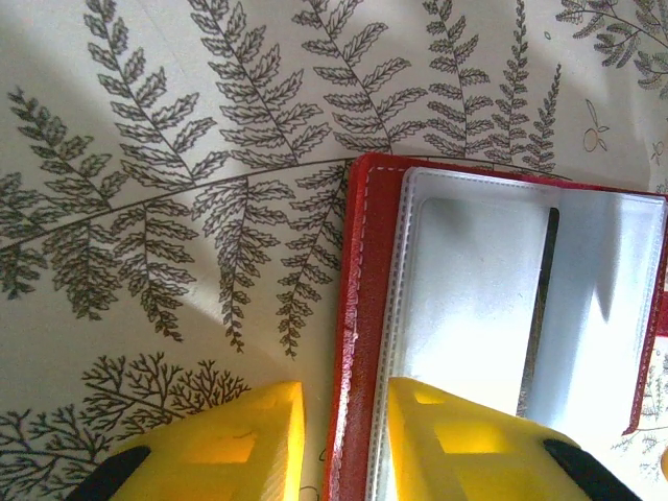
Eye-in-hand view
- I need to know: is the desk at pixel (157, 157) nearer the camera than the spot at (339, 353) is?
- Yes.
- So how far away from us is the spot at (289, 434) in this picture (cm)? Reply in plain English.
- Close to 7.6 cm.
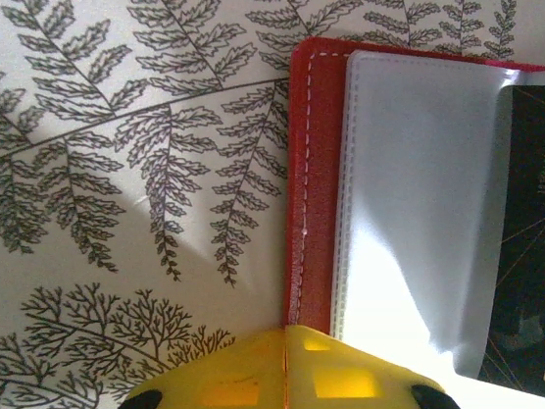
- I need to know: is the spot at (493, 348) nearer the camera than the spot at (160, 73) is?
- No.
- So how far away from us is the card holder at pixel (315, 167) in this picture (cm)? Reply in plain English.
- Close to 8.5 cm.
